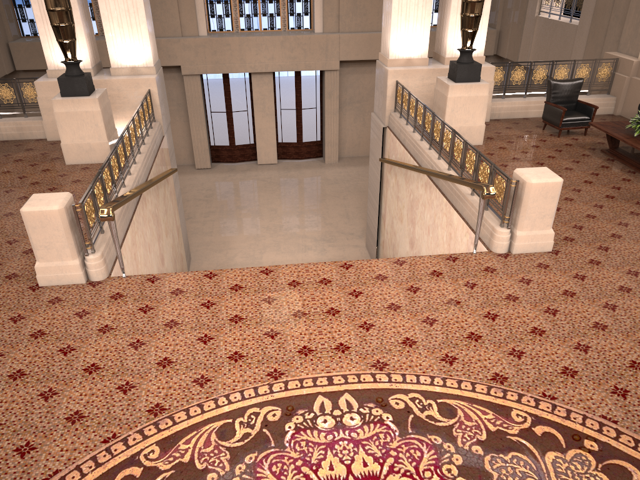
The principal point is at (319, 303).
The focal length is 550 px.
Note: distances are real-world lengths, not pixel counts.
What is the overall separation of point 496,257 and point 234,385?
3235mm

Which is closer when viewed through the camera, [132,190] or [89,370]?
[89,370]

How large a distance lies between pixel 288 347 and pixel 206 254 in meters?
8.18

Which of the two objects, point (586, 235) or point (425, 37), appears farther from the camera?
point (425, 37)

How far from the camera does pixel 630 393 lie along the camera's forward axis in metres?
4.08

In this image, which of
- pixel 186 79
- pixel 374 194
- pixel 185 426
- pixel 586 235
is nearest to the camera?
pixel 185 426

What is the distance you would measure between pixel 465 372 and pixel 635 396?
1220 millimetres

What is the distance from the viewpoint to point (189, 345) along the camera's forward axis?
461 centimetres

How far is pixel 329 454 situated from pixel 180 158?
1529cm

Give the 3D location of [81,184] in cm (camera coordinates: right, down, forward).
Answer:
(-336, -168, 776)

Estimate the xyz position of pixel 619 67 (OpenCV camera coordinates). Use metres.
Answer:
(5.67, -4.48, 10.45)

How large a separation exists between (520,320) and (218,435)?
9.23 feet

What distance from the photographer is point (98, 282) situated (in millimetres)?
5490

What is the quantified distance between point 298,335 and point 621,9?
34.5ft

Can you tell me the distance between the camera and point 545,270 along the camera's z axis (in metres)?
5.60

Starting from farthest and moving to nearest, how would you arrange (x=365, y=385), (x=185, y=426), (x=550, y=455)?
(x=365, y=385), (x=185, y=426), (x=550, y=455)

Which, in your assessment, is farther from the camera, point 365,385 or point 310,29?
point 310,29

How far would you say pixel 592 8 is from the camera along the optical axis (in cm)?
1175

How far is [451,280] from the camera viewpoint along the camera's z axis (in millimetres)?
5455

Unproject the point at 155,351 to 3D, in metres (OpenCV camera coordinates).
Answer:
(-1.36, 0.40, 4.55)

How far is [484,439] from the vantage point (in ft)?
12.2

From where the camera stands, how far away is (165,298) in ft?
17.2

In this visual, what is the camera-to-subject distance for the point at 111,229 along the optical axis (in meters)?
5.25
